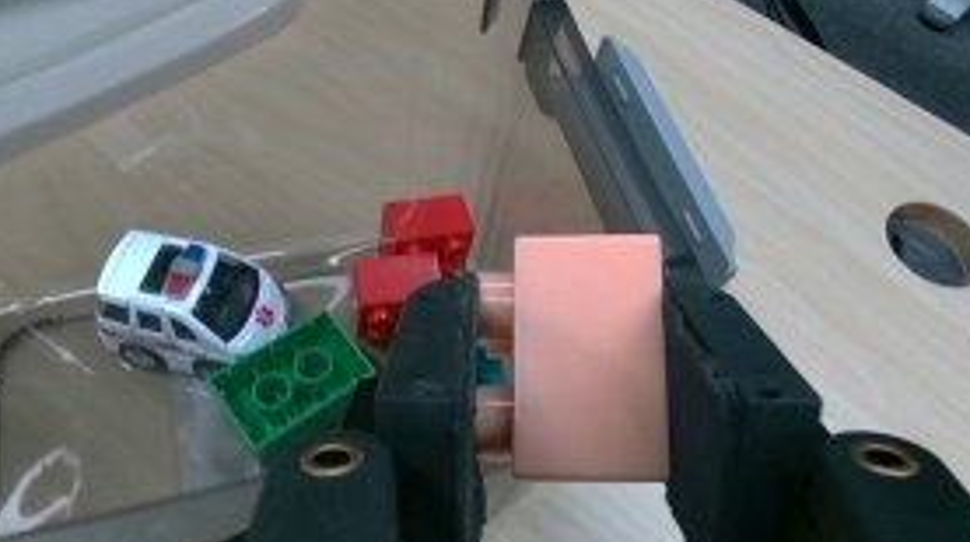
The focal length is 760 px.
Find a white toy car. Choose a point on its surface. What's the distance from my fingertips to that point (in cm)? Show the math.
Where the fingertips would meet: pixel (559, 330), depth ≈ 11.2 cm
White toy car: pixel (194, 309), depth ≈ 25.5 cm
Ahead = object depth − fingertip depth = 25.5 − 11.2 = 14.3 cm
Right of the fingertips ≈ -11.1 cm
Down from the fingertips ≈ 0.1 cm
Straight-line distance = √(ahead² + right² + down²) = √(14.3² + (-11.1)² + 0.1²) = 18.1 cm
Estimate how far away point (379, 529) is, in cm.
6.1
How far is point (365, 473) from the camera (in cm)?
6.8
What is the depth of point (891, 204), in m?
0.373
